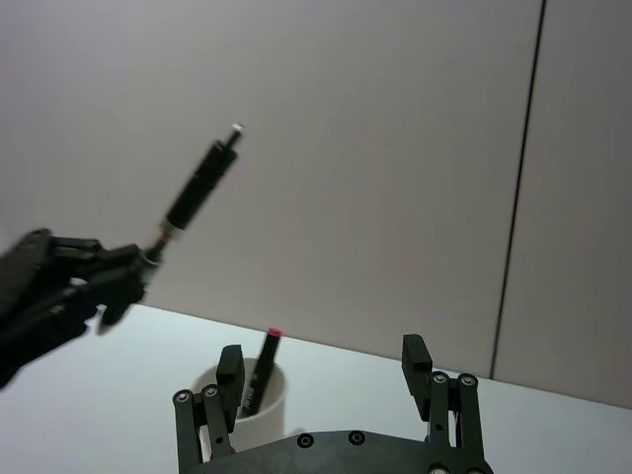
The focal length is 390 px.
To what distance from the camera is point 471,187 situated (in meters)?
0.519

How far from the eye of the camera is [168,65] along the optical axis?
1.926 ft

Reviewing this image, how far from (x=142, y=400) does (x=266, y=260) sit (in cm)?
26.9

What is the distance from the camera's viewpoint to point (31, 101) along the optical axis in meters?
0.690

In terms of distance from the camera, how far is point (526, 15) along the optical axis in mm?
446

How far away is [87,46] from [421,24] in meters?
0.523

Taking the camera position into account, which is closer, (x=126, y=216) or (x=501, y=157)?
(x=501, y=157)

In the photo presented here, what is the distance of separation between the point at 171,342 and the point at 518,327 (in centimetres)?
52.8

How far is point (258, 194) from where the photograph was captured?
0.616 m

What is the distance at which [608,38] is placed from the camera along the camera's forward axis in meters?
0.431

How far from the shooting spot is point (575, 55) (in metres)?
0.444

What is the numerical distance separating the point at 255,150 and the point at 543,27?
0.403 metres

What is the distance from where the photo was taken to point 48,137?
705 mm

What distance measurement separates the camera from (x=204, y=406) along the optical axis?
0.441 ft

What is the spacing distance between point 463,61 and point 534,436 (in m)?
0.486

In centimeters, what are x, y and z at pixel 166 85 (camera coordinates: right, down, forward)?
(-23.6, -23.6, 60.0)

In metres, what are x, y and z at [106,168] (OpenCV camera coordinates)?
(-0.378, -0.123, 0.687)

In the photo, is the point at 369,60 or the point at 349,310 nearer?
the point at 369,60

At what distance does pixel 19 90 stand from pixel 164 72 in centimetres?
31.6

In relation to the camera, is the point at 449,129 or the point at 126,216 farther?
the point at 126,216

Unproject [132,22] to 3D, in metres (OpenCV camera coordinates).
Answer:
(-0.281, -0.326, 0.582)
